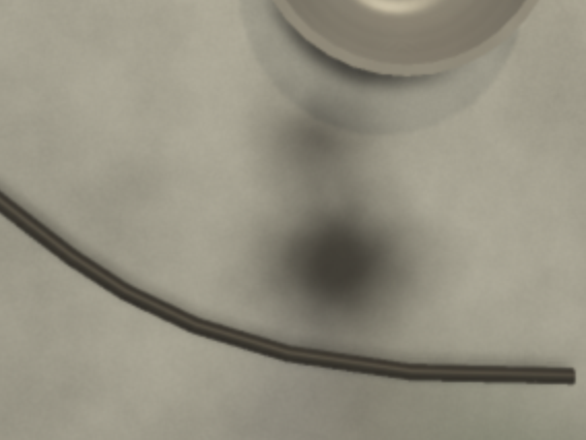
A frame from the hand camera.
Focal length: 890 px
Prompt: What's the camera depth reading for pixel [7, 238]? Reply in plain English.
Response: Around 27.1 cm.

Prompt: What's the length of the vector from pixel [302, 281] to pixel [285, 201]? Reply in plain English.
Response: My estimate is 2.5 cm.

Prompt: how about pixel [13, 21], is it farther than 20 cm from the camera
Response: yep

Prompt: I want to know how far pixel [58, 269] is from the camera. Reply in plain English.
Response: Maybe 27.1 cm.

